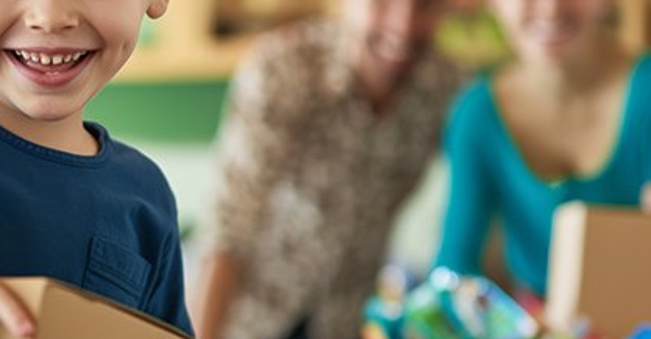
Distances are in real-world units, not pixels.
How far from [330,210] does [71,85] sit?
176 cm

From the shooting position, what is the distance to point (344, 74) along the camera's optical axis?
2.81 meters

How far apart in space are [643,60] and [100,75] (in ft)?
4.70

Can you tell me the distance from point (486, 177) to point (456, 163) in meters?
0.05

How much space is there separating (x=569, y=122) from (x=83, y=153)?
1.35m

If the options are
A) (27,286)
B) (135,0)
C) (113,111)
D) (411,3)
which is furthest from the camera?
(113,111)

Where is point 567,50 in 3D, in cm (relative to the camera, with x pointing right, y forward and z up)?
(36, 245, 18)

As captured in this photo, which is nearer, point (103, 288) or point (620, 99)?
point (103, 288)

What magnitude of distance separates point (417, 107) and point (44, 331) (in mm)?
2038

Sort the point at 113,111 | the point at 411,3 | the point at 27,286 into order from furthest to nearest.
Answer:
1. the point at 113,111
2. the point at 411,3
3. the point at 27,286

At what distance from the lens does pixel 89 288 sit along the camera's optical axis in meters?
1.23

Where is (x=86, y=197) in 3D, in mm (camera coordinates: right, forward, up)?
(-183, 1242, -22)

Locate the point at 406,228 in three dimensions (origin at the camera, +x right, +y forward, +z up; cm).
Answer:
(29, 583, -21)

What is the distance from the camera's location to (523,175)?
246cm

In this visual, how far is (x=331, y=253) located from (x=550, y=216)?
1.90ft

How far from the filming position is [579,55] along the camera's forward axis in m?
2.48

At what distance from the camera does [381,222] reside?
296 centimetres

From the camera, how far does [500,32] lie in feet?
17.9

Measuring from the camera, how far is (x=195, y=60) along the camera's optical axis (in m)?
5.66

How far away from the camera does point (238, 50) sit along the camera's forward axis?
5.62 meters

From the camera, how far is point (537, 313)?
7.71 ft

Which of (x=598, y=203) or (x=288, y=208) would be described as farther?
(x=288, y=208)

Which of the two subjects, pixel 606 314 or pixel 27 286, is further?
pixel 606 314
